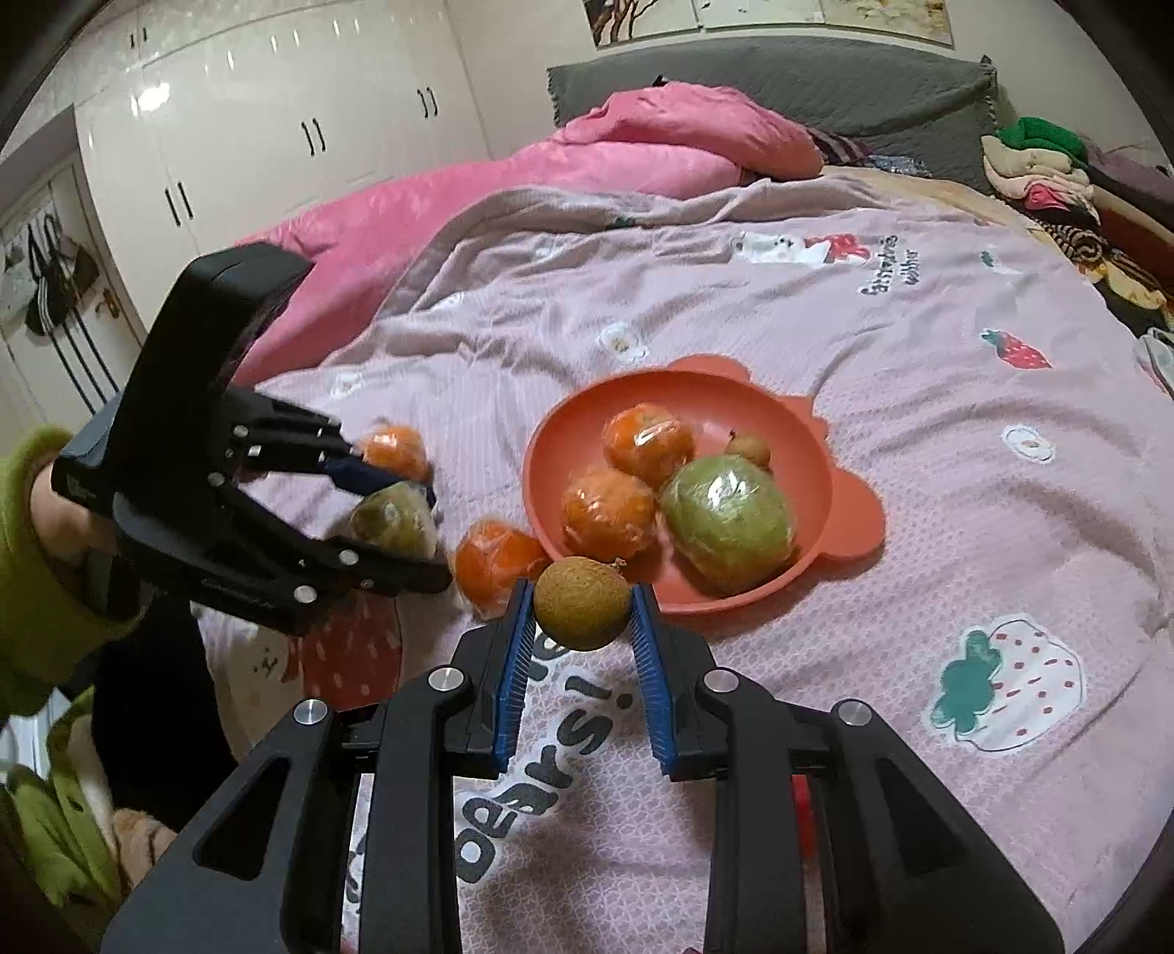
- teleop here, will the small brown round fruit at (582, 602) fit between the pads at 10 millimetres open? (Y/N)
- N
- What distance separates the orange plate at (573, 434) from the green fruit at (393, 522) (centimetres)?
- approx. 10.4 centimetres
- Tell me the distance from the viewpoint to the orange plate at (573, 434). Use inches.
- approx. 9.3 inches
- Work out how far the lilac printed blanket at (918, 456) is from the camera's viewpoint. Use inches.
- approx. 6.8 inches
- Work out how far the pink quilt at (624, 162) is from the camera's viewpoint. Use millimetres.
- approx. 549 millimetres
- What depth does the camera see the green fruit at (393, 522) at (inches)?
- approx. 7.1 inches
